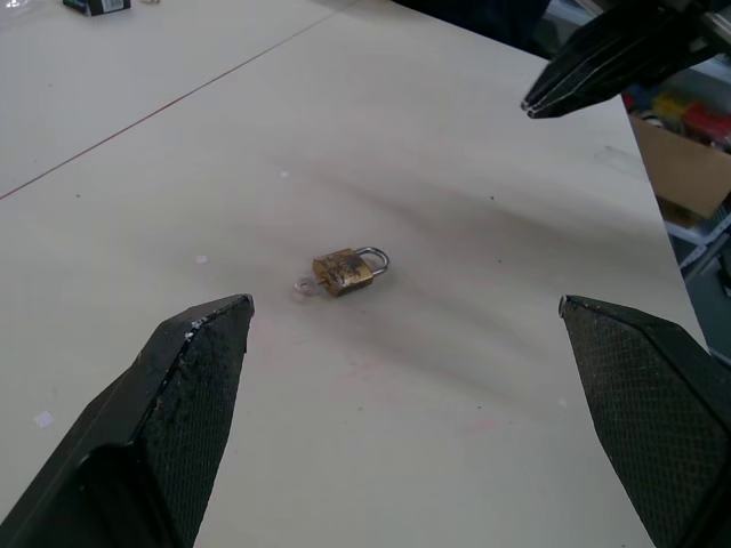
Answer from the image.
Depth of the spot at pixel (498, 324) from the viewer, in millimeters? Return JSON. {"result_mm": 227}
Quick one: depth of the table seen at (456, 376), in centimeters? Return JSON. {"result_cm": 20.0}
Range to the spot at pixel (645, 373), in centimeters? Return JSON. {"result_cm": 7.2}
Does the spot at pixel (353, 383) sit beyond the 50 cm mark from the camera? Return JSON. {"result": false}
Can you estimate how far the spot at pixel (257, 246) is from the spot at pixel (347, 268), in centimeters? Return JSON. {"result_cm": 4.6}
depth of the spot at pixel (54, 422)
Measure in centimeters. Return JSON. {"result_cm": 13.8}
